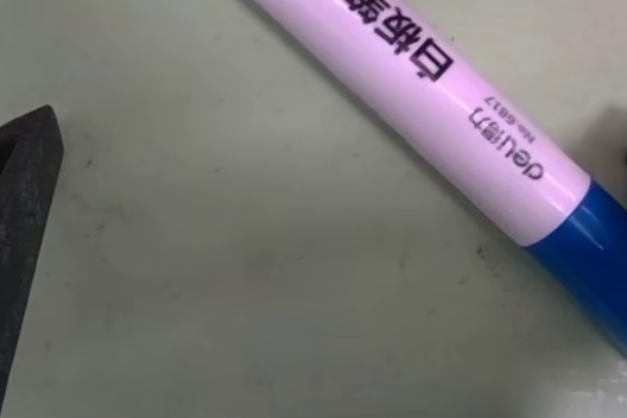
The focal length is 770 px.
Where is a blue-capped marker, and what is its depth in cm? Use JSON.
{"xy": [330, 16], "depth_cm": 11.6}
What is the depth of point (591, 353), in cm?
12.9
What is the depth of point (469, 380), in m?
0.13
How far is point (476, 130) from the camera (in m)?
0.12
